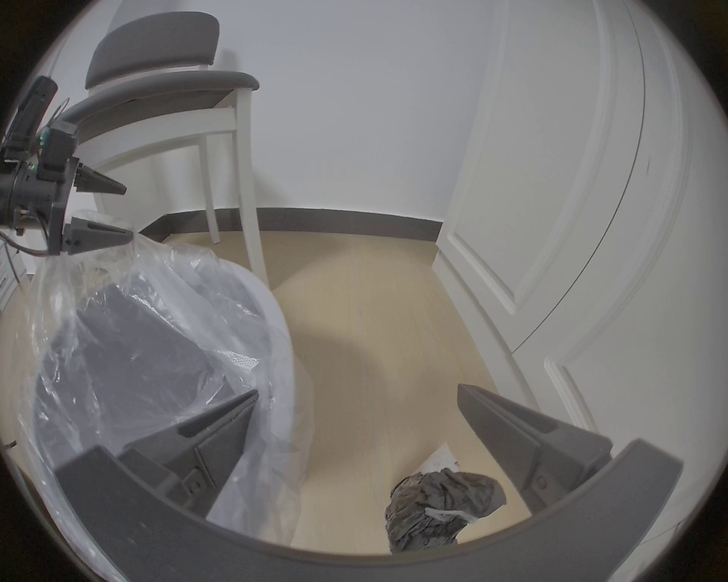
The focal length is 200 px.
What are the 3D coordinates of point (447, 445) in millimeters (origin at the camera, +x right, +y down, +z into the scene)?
(132, 242, 248)

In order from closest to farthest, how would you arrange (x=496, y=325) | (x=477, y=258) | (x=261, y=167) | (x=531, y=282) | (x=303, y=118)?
(x=531, y=282) < (x=496, y=325) < (x=477, y=258) < (x=303, y=118) < (x=261, y=167)

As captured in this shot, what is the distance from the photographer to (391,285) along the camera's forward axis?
543mm

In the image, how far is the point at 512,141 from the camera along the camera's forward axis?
264 mm

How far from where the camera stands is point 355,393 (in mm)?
305

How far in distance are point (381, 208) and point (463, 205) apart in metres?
0.334

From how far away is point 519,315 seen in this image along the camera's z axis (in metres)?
0.286

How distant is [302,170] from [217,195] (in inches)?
13.39

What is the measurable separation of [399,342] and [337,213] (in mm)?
524

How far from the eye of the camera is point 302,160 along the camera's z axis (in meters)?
0.561

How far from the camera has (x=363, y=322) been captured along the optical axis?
428mm

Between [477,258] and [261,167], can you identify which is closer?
[477,258]

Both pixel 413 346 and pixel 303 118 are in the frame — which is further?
pixel 303 118

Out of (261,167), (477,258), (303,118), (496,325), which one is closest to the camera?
(496,325)

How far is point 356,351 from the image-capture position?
1.208 ft

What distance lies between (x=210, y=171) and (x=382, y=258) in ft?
2.293

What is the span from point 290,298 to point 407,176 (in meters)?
0.568

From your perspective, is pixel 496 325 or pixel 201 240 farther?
pixel 201 240

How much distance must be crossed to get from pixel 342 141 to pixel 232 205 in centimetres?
46.2

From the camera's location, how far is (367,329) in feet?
1.365

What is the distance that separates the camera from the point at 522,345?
0.272 meters

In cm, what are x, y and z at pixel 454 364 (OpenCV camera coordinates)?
(18.5, 15.0, 37.0)

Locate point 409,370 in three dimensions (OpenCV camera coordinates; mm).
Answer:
(86, 147, 352)
